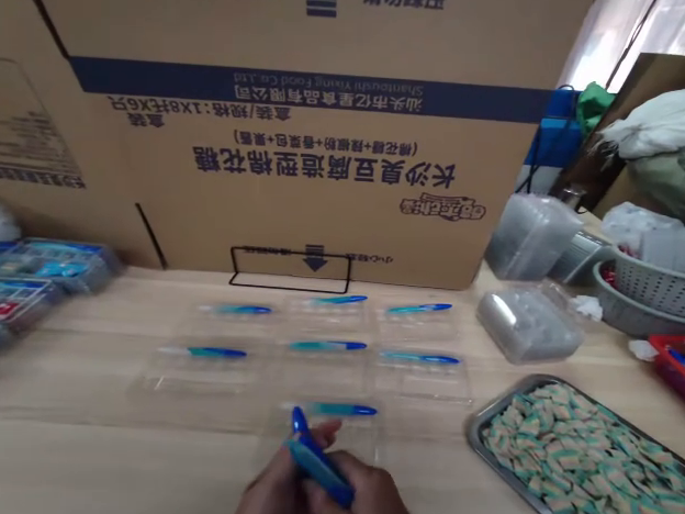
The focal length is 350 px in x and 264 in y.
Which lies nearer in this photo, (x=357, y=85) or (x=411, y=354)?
(x=357, y=85)

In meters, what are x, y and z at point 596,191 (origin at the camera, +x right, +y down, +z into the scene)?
(1.139, -0.386, 1.442)

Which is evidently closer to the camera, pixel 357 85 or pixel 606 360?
pixel 357 85

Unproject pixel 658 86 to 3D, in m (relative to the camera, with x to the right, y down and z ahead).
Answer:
(1.106, -0.789, 1.072)

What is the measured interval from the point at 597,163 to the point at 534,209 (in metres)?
0.88

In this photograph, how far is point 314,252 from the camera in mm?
695

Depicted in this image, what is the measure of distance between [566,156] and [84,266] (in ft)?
6.18

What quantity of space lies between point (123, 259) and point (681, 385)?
1061mm

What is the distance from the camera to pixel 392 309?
0.67m

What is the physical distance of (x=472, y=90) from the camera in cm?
42.3

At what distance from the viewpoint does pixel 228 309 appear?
0.66m

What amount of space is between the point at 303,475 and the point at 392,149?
505mm

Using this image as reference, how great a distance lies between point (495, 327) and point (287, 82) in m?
0.60

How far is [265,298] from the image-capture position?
0.69 meters

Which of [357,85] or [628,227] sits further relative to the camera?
[628,227]

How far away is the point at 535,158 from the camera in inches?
61.03

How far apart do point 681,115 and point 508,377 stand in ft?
3.87

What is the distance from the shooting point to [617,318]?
0.65m

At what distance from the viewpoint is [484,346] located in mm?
588

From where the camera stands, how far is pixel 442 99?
0.44 metres

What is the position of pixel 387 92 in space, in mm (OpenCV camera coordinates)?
(61, -291, 439)
